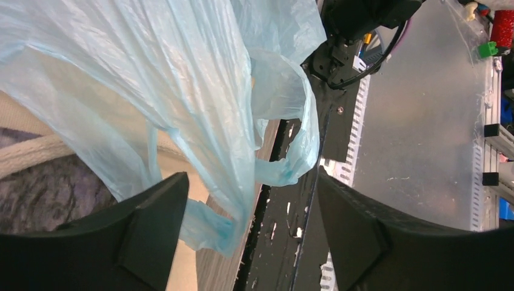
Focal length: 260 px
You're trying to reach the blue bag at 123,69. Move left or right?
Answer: left
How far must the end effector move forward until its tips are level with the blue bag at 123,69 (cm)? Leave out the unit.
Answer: 2.9
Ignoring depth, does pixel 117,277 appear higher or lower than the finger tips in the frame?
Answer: lower
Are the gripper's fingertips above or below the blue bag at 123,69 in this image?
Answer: below
